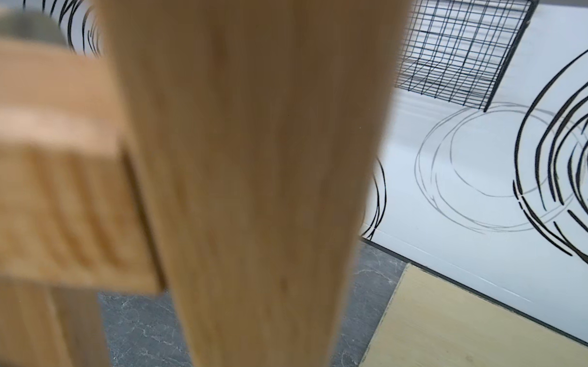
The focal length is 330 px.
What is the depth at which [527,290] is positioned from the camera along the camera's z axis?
21.38 inches

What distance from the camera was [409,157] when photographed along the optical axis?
57.8cm

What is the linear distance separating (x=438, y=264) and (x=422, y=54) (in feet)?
1.100

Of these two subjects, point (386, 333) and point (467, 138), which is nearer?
point (386, 333)

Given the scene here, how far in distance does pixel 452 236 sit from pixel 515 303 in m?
0.133

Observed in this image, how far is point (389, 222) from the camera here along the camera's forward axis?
637 millimetres

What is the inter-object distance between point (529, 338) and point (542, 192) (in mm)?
193

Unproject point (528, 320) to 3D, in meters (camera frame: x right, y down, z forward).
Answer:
(0.344, 0.191, 0.508)

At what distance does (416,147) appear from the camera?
567 millimetres

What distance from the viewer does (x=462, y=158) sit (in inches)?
21.08

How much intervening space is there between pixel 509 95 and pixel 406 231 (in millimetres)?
254

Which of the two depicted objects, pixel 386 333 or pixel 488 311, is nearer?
pixel 386 333

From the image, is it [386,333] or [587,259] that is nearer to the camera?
[386,333]

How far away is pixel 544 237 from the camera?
20.12 inches

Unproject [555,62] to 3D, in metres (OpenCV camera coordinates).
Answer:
(0.315, -0.135, 0.441)

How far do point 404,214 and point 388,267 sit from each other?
10.0 centimetres

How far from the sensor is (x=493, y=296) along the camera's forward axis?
0.569m

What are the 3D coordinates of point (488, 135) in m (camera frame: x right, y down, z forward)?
(0.277, -0.063, 0.506)

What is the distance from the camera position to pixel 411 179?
1.931 feet

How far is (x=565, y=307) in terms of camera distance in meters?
0.522

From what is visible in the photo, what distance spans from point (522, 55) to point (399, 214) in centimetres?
27.9
